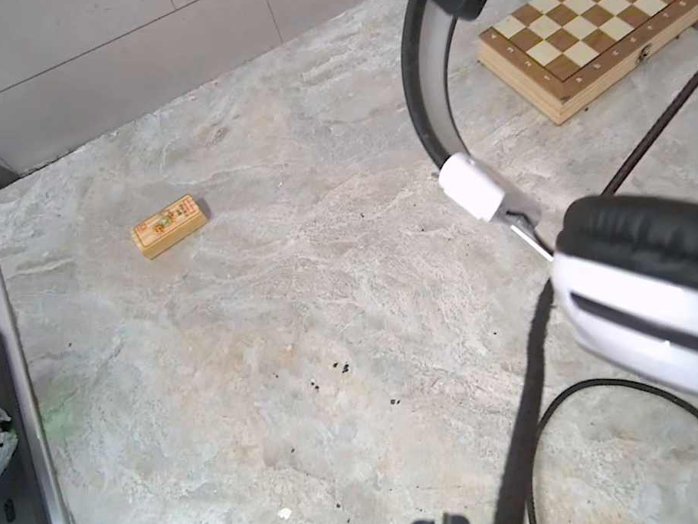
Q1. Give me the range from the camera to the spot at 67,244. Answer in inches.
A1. approx. 20.9 in

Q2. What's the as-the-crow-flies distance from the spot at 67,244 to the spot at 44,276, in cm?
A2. approx. 3.2 cm

